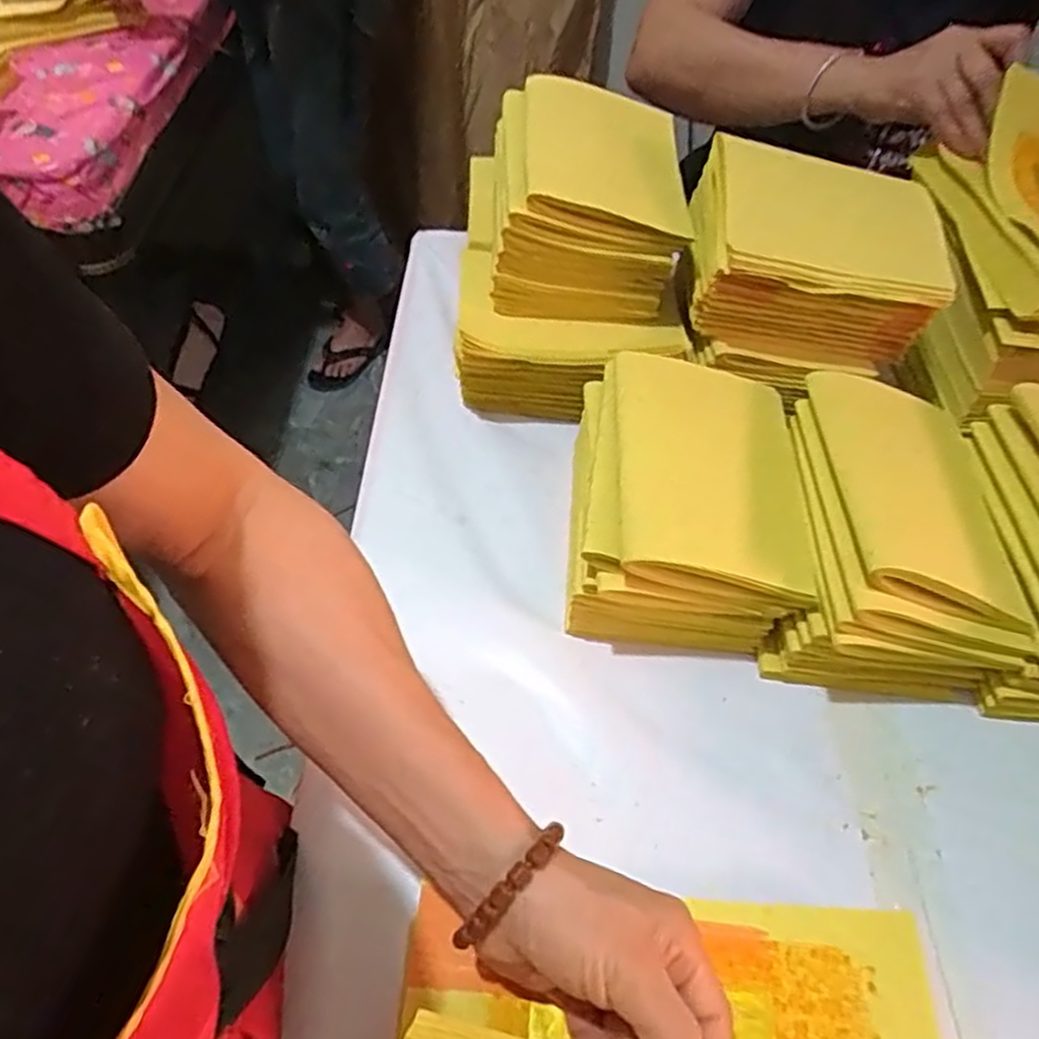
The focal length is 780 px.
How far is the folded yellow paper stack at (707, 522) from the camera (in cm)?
49.0
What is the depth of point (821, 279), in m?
0.498
